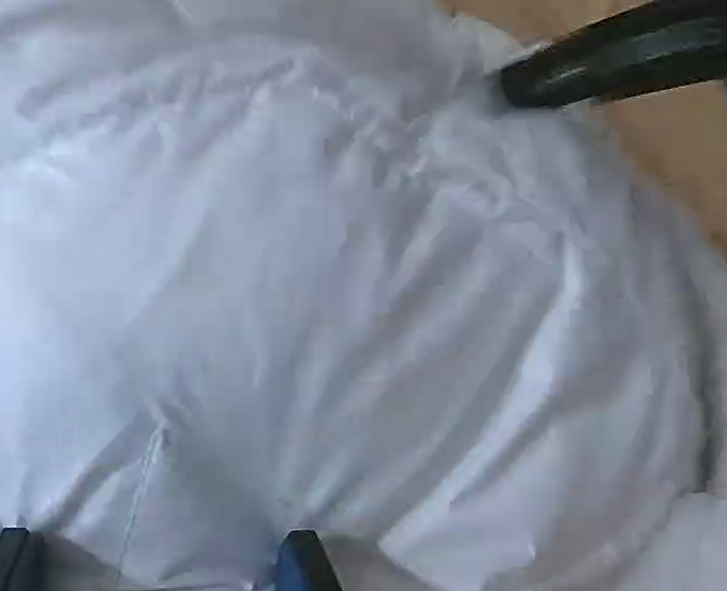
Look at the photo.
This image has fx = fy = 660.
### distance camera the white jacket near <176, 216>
Roughly 12.0 cm from the viewpoint.

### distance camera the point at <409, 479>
Roughly 12.8 cm from the viewpoint.

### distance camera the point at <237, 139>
Roughly 13.0 cm from the viewpoint.

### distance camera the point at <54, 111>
Roughly 11.8 cm from the viewpoint.

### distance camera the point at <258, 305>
Roughly 12.1 cm from the viewpoint.

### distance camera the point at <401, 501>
Roughly 12.7 cm from the viewpoint.

